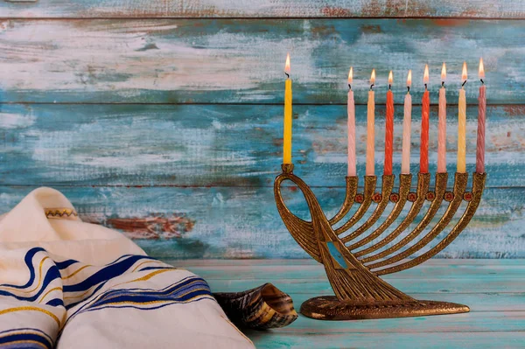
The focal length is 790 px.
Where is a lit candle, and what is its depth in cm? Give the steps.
Pixel: (481, 122)
Endpoints: (479, 172), (482, 59)
Span in pixels = √((482 − 479)² + (172 − 59)²) = 113 px
True span ≈ 10.3 cm
Distance = focal length × true span / span in pixels = 790 × 10.3 / 113 = 72.0 cm
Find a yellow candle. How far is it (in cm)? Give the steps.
Pixel: (287, 115)
Endpoints: (287, 163), (289, 53)
Span in pixels = √((289 − 287)² + (163 − 53)²) = 110 px
True span ≈ 9.7 cm
Distance = focal length × true span / span in pixels = 790 × 9.7 / 110 = 69.7 cm
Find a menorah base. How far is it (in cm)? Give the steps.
Pixel: (374, 308)
Endpoints: (301, 310), (469, 310)
Span in pixels = 469 − 301 = 168 px
True span ≈ 15.2 cm
Distance = focal length × true span / span in pixels = 790 × 15.2 / 168 = 71.5 cm
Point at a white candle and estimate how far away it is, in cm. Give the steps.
Pixel: (351, 128)
Endpoints: (350, 67), (352, 176)
Span in pixels = √((352 − 350)² + (176 − 67)²) = 109 px
True span ≈ 9.6 cm
Distance = focal length × true span / span in pixels = 790 × 9.6 / 109 = 69.6 cm
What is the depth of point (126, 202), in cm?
94.5
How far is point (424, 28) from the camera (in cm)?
92.7
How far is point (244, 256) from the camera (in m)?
0.957
